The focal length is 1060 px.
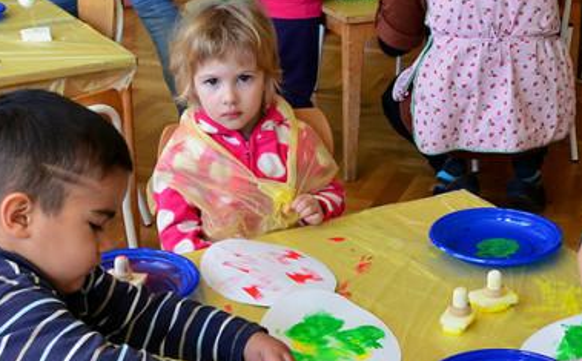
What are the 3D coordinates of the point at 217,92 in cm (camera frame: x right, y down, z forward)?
(-15, -18, 223)

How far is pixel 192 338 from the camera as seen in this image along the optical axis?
1.51 meters

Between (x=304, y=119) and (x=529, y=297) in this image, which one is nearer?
(x=529, y=297)

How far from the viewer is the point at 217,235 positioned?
2230 mm

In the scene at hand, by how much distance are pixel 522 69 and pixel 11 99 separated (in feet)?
7.76

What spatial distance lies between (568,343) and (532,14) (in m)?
2.08

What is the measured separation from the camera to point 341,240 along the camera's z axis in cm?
190

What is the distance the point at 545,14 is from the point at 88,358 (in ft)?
8.28

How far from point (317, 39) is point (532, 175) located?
1.00m

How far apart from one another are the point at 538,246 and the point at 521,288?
0.54 ft

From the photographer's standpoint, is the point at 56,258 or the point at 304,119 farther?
the point at 304,119

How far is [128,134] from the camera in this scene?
314 centimetres

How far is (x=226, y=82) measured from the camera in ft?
7.31

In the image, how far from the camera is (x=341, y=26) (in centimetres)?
391

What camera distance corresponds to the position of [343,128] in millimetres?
4262

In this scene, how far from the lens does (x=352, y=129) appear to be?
4042 mm

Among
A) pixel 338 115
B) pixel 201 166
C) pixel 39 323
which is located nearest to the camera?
pixel 39 323

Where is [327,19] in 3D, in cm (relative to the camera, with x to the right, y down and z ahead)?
(14, -61, 401)

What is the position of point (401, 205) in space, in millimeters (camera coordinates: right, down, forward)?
(216, 48, 2059)

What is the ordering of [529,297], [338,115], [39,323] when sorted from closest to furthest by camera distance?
[39,323] → [529,297] → [338,115]

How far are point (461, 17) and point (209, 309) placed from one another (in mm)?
2146

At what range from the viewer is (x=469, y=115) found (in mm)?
3547

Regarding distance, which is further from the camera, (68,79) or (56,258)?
(68,79)
